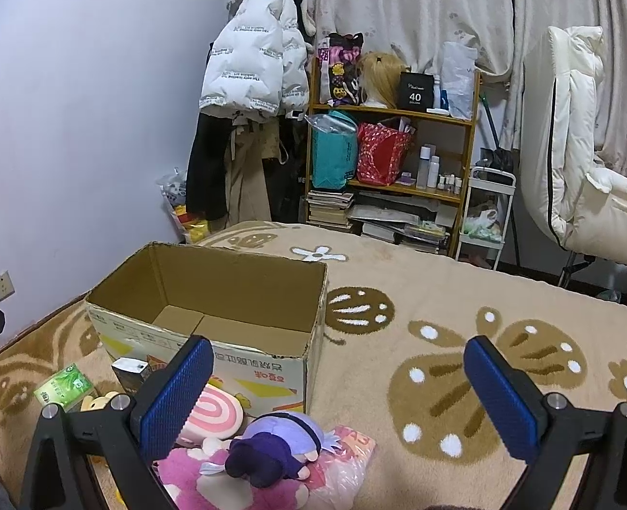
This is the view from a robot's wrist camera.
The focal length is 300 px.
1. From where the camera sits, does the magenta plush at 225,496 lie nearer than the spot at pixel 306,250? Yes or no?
yes
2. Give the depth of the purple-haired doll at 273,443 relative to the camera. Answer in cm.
18.5 centimetres
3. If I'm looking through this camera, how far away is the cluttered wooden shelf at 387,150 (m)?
1.132 metres
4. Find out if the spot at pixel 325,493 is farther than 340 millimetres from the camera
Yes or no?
no
